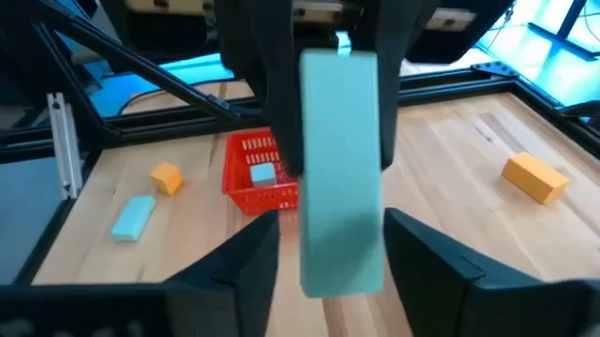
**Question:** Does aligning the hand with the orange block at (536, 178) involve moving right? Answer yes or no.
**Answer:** yes

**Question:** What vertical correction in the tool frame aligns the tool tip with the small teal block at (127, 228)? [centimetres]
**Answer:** 14.0 down

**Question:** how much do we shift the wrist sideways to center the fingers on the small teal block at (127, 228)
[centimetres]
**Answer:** 22.7 left

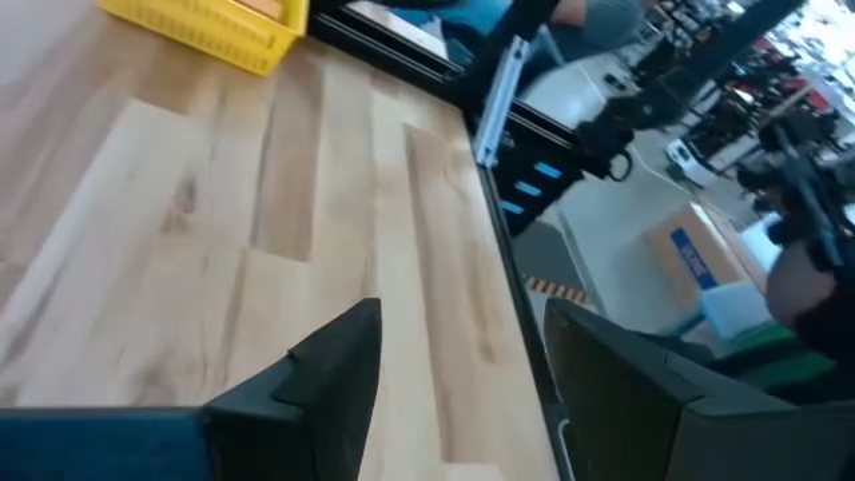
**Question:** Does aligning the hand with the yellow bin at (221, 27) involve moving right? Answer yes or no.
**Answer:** no

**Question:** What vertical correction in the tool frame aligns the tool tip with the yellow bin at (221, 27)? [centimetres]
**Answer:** 10.1 up

